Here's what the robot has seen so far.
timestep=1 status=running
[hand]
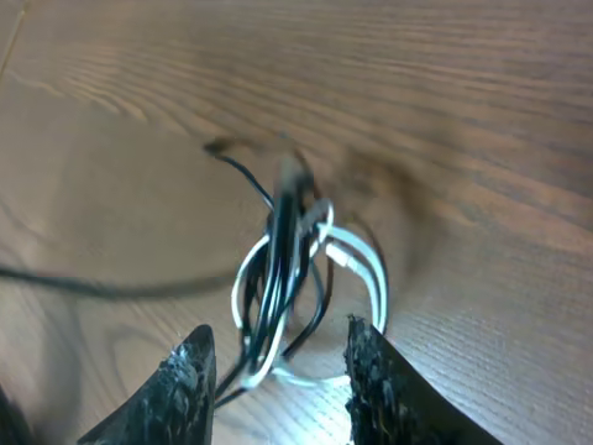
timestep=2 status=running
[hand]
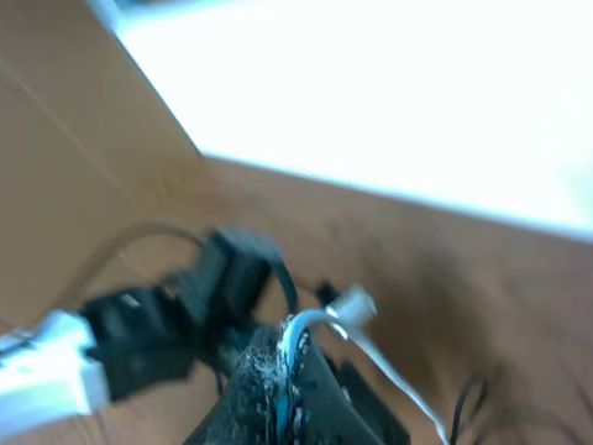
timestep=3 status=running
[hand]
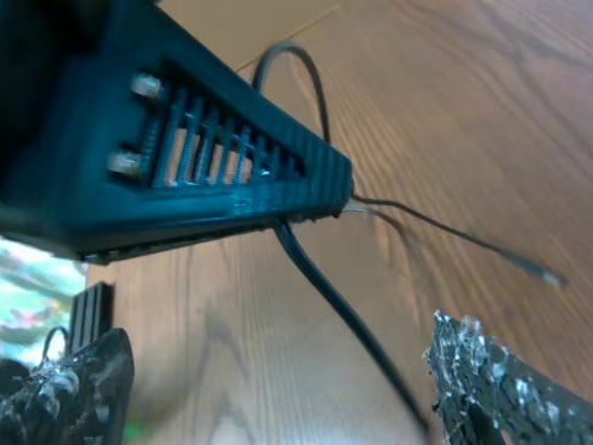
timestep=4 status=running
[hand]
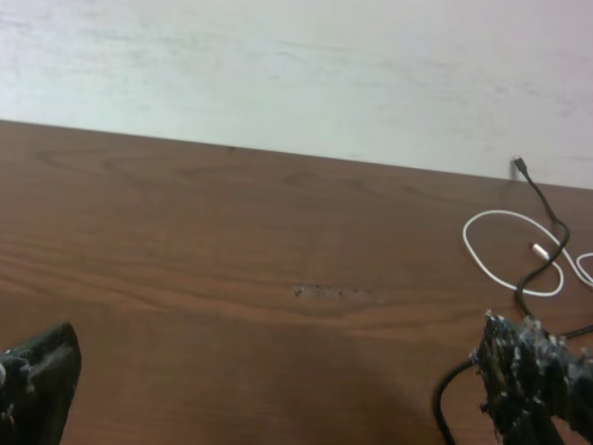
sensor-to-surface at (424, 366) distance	0.310m
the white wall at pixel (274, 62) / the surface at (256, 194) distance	0.194m
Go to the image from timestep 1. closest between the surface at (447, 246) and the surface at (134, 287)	The surface at (447, 246)
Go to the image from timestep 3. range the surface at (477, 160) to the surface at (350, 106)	0.203m
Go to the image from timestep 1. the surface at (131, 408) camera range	0.060m
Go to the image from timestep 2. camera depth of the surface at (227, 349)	0.333m
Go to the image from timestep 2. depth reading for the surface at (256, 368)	0.077m
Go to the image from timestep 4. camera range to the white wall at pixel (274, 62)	0.550m
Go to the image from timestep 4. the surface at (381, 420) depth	0.266m
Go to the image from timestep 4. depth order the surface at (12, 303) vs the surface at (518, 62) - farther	The surface at (518, 62)
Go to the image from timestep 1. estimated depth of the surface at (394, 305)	0.249m
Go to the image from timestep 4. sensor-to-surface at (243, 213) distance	0.458m
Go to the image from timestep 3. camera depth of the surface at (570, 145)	0.405m
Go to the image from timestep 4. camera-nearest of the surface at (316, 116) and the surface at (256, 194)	The surface at (256, 194)
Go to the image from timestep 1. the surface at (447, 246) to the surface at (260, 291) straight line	0.136m
